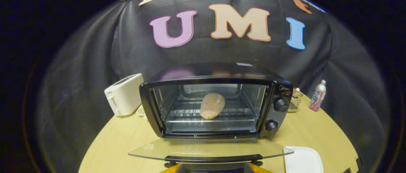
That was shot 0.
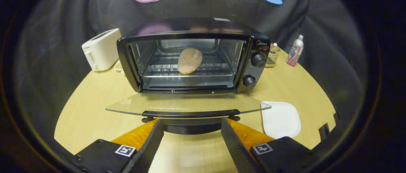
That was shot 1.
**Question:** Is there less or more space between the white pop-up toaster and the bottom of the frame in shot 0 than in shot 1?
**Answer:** less

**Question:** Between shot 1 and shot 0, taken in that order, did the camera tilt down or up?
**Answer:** up

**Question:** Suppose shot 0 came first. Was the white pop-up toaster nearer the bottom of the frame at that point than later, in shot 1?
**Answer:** yes

